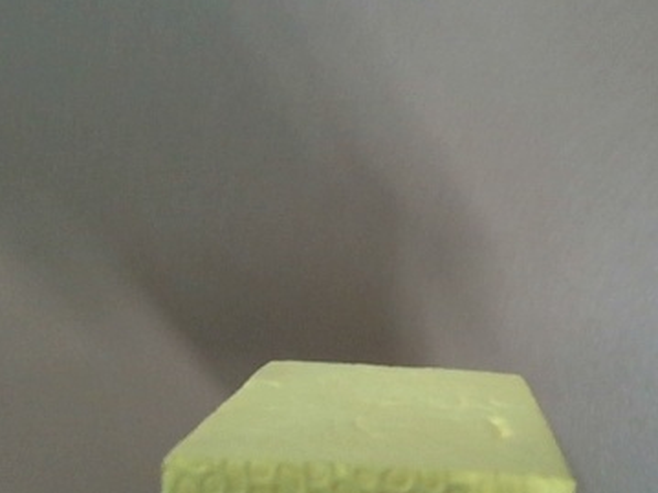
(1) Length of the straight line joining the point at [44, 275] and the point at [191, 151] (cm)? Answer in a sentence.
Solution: The 3D distance between the point at [44, 275] and the point at [191, 151] comes to 6.5 centimetres.
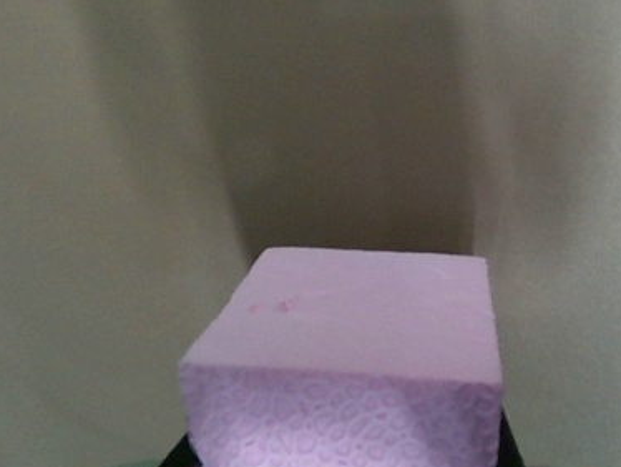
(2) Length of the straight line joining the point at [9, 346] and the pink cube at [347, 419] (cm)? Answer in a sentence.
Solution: The 3D distance between the point at [9, 346] and the pink cube at [347, 419] comes to 20.1 centimetres.
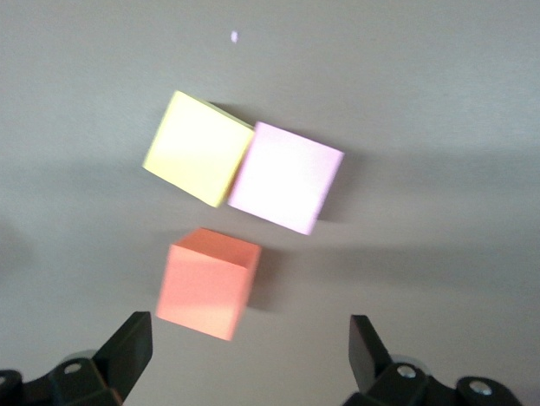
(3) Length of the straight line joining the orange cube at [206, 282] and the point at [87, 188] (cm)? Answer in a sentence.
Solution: The 3D distance between the orange cube at [206, 282] and the point at [87, 188] comes to 15.9 centimetres.
